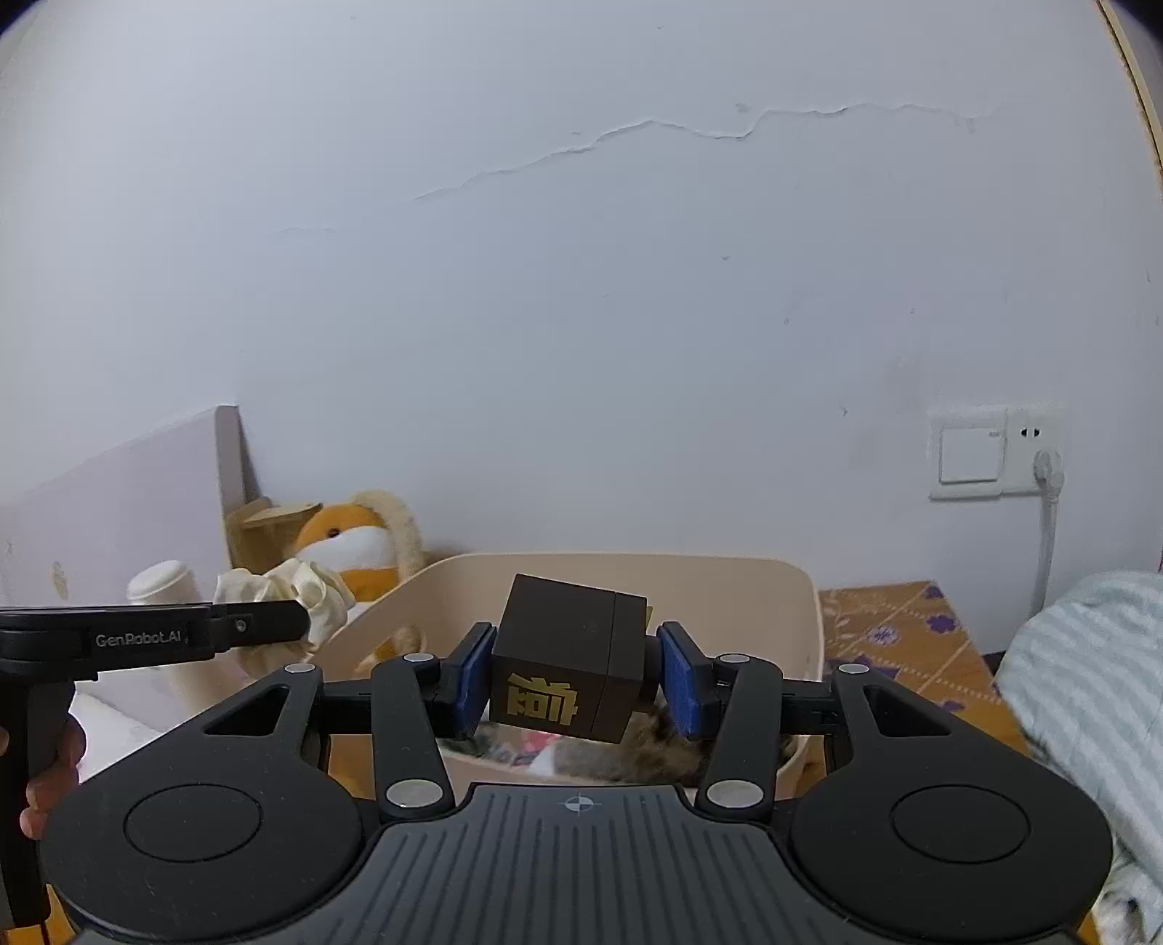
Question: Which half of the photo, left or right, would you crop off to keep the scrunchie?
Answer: Right.

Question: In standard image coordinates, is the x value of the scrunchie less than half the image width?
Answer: Yes.

